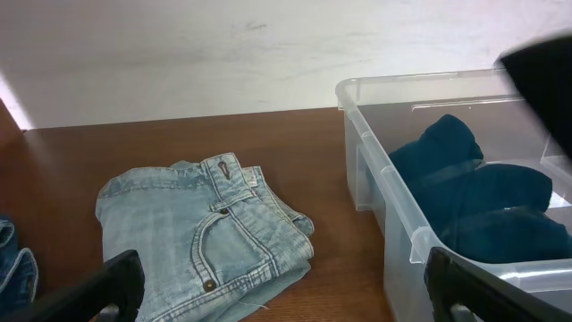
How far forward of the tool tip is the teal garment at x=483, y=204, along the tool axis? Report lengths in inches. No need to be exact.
6 in in the pointing direction.
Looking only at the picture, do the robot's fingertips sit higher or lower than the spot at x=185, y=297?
The robot's fingertips are higher in the picture.
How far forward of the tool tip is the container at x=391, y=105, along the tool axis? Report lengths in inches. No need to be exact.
11 in in the pointing direction.
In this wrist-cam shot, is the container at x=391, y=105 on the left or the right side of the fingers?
Hmm, right.
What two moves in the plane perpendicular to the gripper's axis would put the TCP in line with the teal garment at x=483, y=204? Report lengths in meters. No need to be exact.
Move the gripper 0.17 m to the right and 0.07 m down.
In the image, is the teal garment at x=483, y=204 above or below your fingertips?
The teal garment at x=483, y=204 appears above the fingertips in the image.
